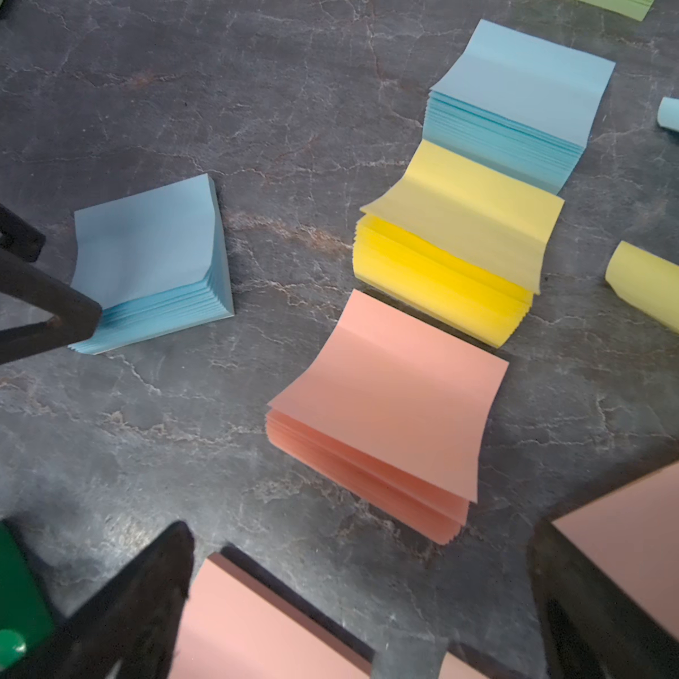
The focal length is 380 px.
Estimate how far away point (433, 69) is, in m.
0.23
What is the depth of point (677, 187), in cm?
19.2
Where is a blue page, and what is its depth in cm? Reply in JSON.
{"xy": [540, 83], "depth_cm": 19.8}
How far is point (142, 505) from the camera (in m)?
0.17
